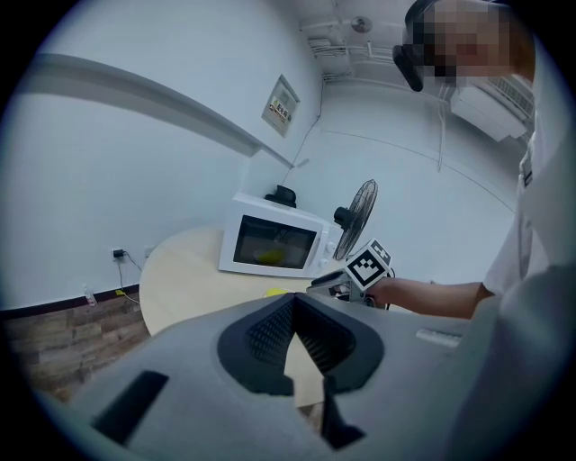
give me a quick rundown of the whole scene A white microwave sits on a pale, rounded table in a light-walled room, with a fan behind it. A person on the right is reaching toward the table, near a device with a black-and-white square marker on it. A framed picture or sign hangs on the wall above.
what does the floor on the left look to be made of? Wood or wood-look planks
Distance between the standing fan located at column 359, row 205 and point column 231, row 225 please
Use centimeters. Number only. 111.1
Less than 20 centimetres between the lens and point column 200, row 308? No
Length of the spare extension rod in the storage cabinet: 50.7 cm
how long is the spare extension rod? 50.7 cm
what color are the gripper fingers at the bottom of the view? Black
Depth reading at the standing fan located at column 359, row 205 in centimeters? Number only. 114.1
